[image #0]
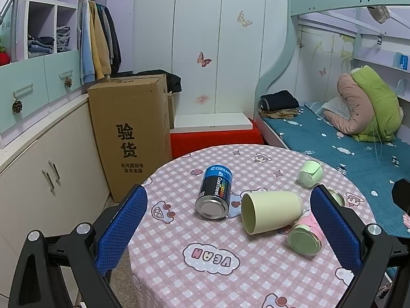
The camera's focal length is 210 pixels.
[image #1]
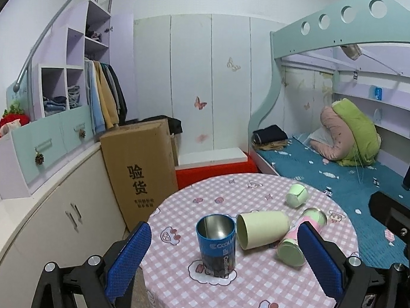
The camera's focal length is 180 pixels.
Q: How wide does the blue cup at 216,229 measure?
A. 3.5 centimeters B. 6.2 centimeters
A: B.
